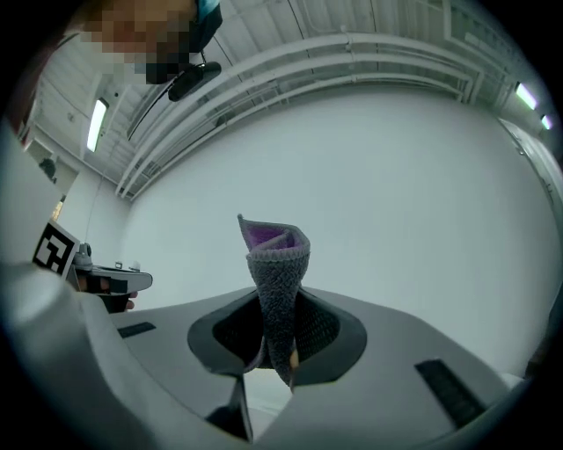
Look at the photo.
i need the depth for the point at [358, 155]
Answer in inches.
roughly 22.0 inches
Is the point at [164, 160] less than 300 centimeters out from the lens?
yes
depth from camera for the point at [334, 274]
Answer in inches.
roughly 16.8 inches
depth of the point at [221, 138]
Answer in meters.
roughly 1.129 meters
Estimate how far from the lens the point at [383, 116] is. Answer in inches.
roughly 23.1 inches
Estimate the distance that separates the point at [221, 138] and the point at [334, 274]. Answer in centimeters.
roughly 148.2 centimeters
